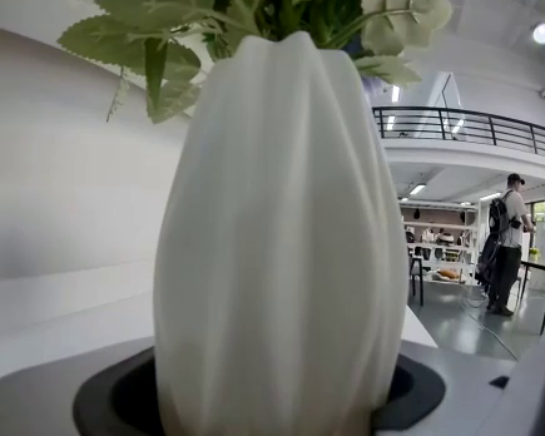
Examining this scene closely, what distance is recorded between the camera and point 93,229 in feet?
1.009

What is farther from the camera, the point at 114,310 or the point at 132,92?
the point at 132,92

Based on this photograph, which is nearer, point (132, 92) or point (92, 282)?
point (92, 282)

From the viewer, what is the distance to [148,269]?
40.7 cm

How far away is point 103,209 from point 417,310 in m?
3.067

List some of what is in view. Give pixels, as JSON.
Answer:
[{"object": "white ribbed vase", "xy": [280, 275]}]

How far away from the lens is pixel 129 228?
1.271 feet

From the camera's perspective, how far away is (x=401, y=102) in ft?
11.688

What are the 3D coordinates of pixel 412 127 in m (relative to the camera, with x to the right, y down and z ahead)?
(3.075, -2.082, 3.532)

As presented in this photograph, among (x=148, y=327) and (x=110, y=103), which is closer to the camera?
(x=148, y=327)

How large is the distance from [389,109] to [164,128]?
489.6 cm

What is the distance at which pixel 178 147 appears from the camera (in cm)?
52.3

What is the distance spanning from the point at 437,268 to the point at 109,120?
17.290ft

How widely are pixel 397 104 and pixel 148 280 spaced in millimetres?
5324

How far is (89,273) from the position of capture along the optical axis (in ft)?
0.904

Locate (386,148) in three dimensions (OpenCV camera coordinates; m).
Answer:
(2.284, -1.447, 3.474)

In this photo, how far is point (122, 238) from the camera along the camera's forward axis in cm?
36.9

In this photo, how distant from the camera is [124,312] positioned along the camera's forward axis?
272mm
